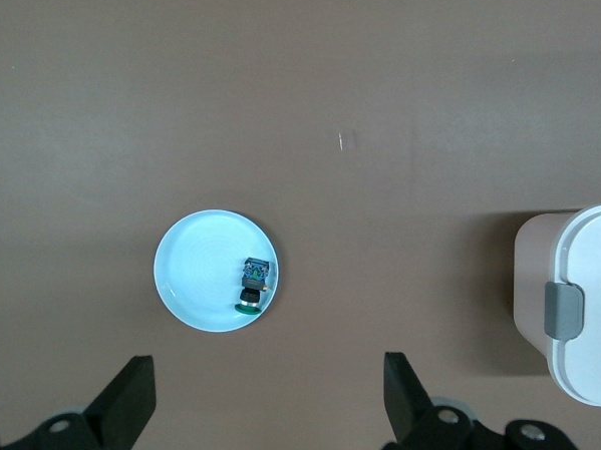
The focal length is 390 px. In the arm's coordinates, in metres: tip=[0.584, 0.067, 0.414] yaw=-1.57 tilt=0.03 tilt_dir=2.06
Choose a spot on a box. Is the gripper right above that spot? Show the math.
Box: pixel (584, 311)
Where the gripper would land: (295, 227)
Gap right in the image ~ 0.327 m
Gap up in the image ~ -0.081 m
Image right, in the arm's axes = (cos(yaw), sin(yaw)) = (cos(-1.57), sin(-1.57)) = (0.001, -1.000)
Image up, in the arm's axes = (-sin(yaw), cos(yaw)) = (1.000, 0.001)
Move = gap right * image right + gap up * image up = 0.327 * (0.001, -1.000) + (-0.081) * (1.000, 0.001) = (-0.081, -0.327) m
Goal = tip + move = (0.584, 0.067) + (-0.081, -0.327) = (0.503, -0.260) m
Length of the move = sqrt((-0.081)**2 + (-0.327)**2) = 0.337 m
Lined up (within 0.02 m)? 0.337 >= 0.02, so no
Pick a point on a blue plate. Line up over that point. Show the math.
Blue plate: pixel (198, 275)
Where the gripper would land: (295, 227)
Gap right in the image ~ -0.149 m
Gap up in the image ~ -0.070 m
Image right, in the arm's axes = (cos(yaw), sin(yaw)) = (cos(-1.57), sin(-1.57)) = (0.001, -1.000)
Image up, in the arm's axes = (-sin(yaw), cos(yaw)) = (1.000, 0.001)
Move = gap right * image right + gap up * image up = -0.149 * (0.001, -1.000) + (-0.070) * (1.000, 0.001) = (-0.070, 0.149) m
Goal = tip + move = (0.584, 0.067) + (-0.070, 0.149) = (0.514, 0.216) m
Length of the move = sqrt((-0.070)**2 + 0.149**2) = 0.165 m
Lined up before moving (within 0.02 m)? 0.165 >= 0.02, so no
